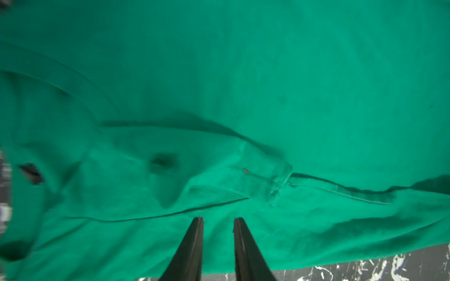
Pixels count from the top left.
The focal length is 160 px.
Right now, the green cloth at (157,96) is 112mm from the gripper tips.
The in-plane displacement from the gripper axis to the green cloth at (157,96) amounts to 57mm left and 55mm up.
